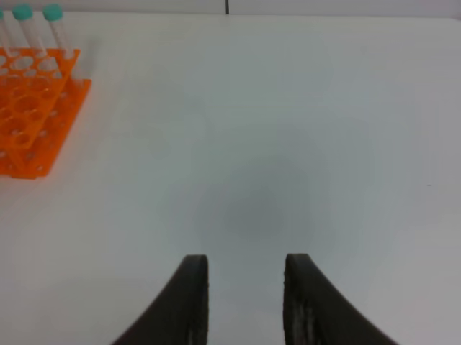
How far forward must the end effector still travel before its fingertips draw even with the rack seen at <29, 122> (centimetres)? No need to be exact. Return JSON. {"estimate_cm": 32}
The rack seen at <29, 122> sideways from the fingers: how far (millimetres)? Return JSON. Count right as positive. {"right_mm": -199}
